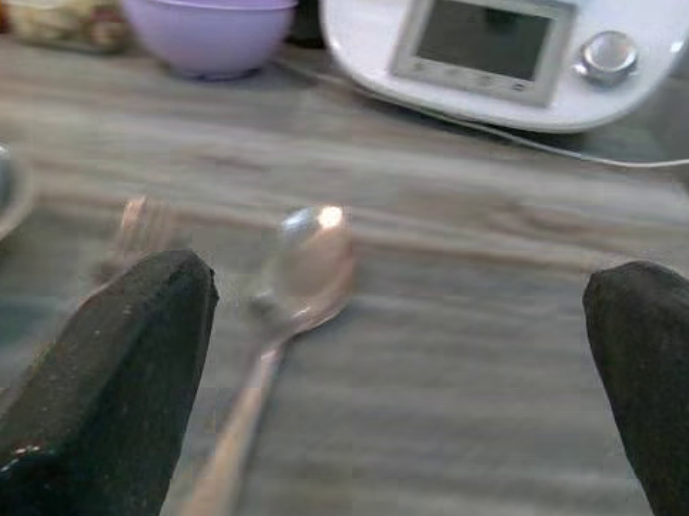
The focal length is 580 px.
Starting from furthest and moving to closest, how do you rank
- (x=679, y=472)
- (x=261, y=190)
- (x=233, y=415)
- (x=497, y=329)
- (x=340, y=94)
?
(x=340, y=94) > (x=261, y=190) > (x=497, y=329) > (x=233, y=415) > (x=679, y=472)

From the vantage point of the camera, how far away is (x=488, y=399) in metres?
0.199

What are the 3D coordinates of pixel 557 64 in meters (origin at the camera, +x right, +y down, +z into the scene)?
(0.153, -0.139, 0.415)

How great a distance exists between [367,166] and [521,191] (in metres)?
0.098

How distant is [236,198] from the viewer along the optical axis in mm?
305

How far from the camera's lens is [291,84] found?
49.9 centimetres

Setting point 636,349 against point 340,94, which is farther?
point 340,94

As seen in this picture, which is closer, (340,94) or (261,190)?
(261,190)

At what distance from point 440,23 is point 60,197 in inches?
11.90

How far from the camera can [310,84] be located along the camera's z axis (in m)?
0.505

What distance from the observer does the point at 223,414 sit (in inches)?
7.06

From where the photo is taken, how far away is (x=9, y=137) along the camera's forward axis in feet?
1.117

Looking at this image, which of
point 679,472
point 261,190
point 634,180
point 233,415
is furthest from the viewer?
point 634,180

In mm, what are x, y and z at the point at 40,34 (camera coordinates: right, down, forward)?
(-261, -192, 501)

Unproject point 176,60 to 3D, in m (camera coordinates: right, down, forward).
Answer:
(-0.135, -0.158, 0.466)

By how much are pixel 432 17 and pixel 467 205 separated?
187 mm

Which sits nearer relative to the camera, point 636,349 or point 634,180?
point 636,349

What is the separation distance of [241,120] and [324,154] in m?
0.076

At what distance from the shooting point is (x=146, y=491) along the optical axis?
0.238ft

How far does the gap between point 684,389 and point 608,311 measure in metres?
0.024

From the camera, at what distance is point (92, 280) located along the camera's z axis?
0.229 meters

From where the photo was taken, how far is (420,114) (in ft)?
1.536

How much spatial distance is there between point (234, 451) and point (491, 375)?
0.096 m
